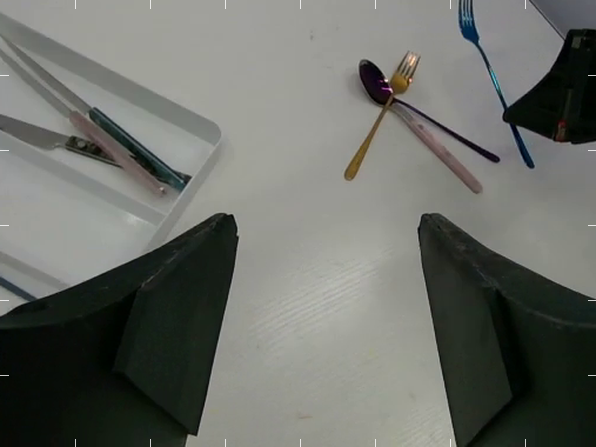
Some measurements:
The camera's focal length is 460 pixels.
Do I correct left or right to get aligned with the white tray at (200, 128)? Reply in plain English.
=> Pretty sure it's left.
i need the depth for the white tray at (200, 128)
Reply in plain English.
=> That's 44.6 centimetres.
